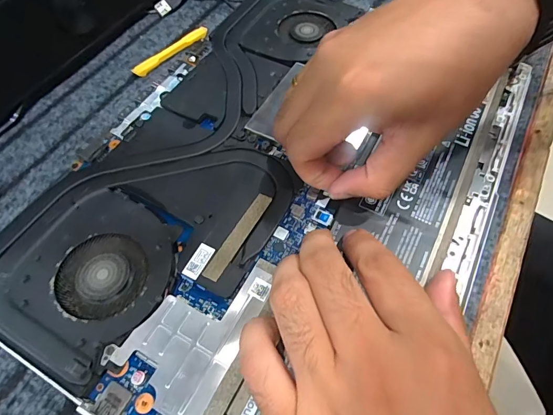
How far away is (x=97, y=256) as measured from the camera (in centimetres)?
20.6

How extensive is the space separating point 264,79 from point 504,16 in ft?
0.53

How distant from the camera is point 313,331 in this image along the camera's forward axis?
5.47 inches

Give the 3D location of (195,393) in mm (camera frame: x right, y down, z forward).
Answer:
(-37, 86, 171)

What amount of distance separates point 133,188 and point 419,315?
176 millimetres

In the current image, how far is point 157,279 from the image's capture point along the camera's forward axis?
19.8 centimetres

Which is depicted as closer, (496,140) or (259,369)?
(259,369)

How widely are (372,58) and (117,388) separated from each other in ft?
0.63

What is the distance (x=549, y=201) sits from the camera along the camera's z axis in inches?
48.37

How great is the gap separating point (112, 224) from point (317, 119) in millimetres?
132

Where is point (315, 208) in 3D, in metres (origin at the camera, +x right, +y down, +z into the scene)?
(0.024, 0.000, 0.229)

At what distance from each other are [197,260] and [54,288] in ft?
0.25

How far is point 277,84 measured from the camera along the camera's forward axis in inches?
10.90

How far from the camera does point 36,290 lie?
19.5cm

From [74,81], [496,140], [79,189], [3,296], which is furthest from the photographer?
[74,81]

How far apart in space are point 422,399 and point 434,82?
12.6 cm

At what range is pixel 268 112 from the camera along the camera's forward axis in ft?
0.86

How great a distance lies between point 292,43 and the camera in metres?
0.30

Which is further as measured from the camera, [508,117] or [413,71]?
[508,117]

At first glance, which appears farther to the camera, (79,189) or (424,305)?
(79,189)

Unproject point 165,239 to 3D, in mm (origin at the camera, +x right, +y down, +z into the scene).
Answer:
(-63, 18, 210)

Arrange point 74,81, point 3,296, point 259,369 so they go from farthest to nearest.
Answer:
1. point 74,81
2. point 3,296
3. point 259,369

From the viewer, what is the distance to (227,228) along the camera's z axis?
0.21 m
